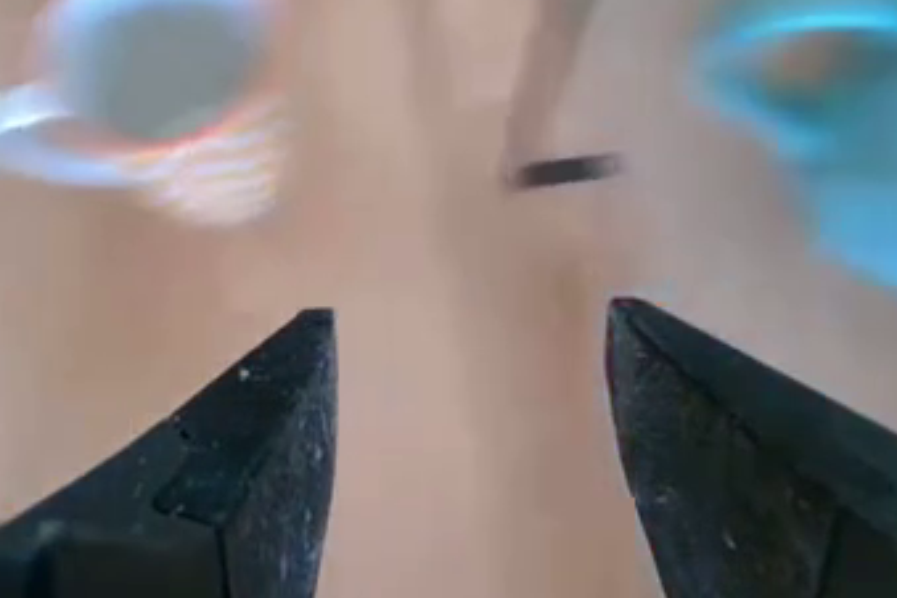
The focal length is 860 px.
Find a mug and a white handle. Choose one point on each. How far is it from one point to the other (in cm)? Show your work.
Mug: at (144, 115), depth ≈ 30.4 cm
White handle: at (19, 115), depth ≈ 30.4 cm
Offset in the image plane ≈ 4.5 cm
Depth offset = 30.4 - 30.4 = 0.0 cm
Distance = √(offset in the image plane² + depth offset²) = √(4.5² + 0.0²) = 4.5 cm
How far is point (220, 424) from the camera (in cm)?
7.3
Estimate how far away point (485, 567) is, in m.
0.326
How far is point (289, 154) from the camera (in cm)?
39.5
